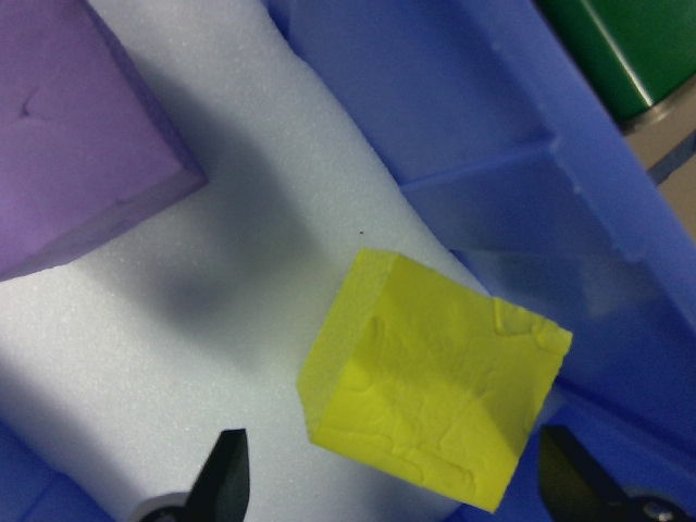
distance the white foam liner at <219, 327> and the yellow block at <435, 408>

Approximately 9.1 cm.

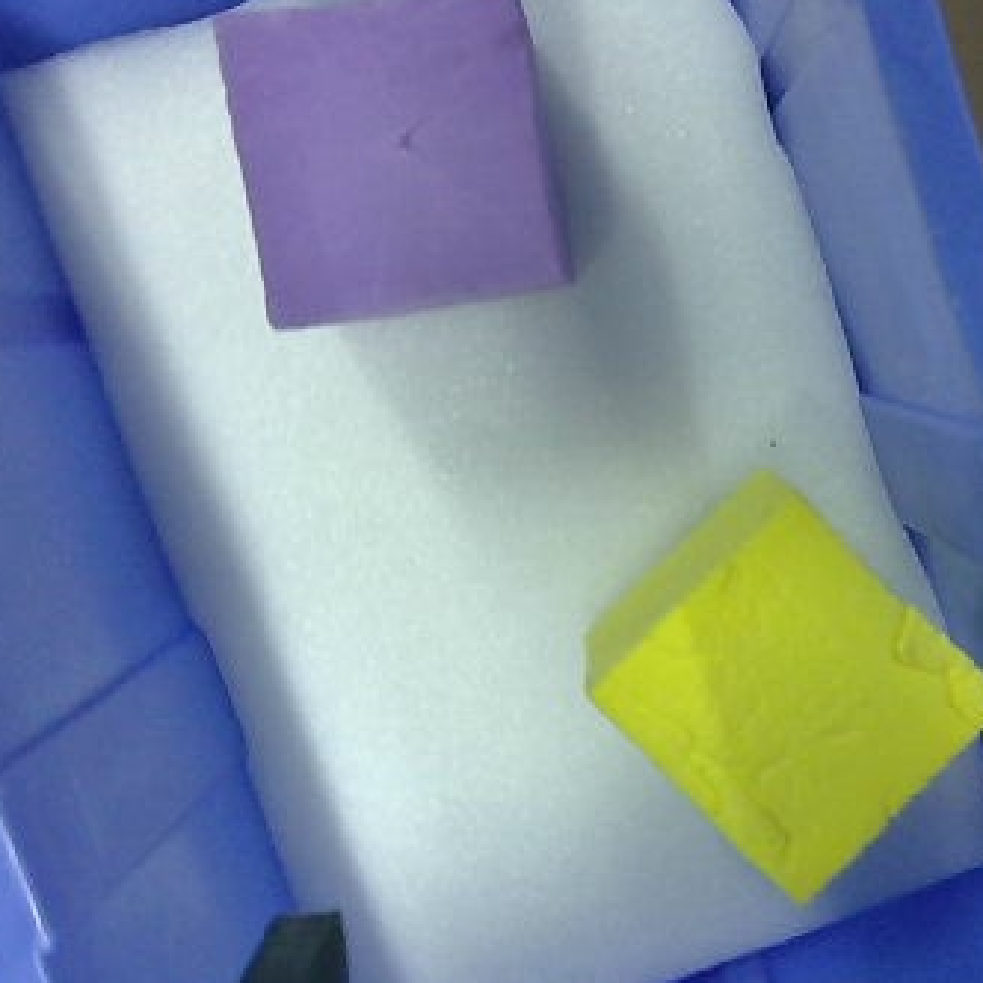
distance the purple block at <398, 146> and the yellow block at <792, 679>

Approximately 12.9 cm.

